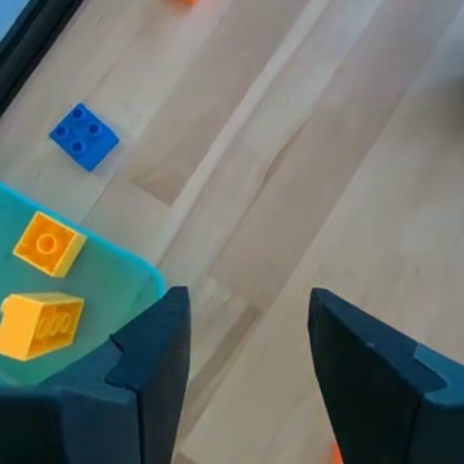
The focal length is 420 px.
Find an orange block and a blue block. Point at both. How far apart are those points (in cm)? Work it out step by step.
Orange block: pixel (49, 245), depth: about 27.6 cm
Blue block: pixel (84, 135), depth: about 28.3 cm
Offset in the image plane: about 7.7 cm
Depth offset = 28.3 - 27.6 = 0.7 cm
Distance = sqrt(offset in the image plane^2 + depth offset^2) = sqrt(7.7^2 + 0.7^2) = 7.7 cm
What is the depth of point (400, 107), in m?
0.290
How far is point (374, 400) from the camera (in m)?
0.071
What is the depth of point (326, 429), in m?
0.266
